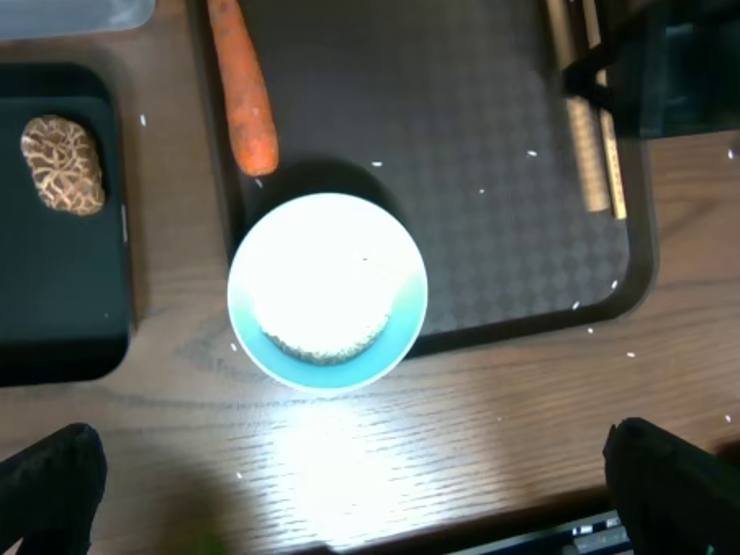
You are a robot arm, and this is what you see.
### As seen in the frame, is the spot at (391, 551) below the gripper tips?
yes

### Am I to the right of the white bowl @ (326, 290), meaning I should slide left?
yes

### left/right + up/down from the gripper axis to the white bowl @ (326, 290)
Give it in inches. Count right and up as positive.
(-0.8, -4.0)

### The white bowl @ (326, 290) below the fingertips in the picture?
no

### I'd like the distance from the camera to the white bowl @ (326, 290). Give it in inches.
14.0

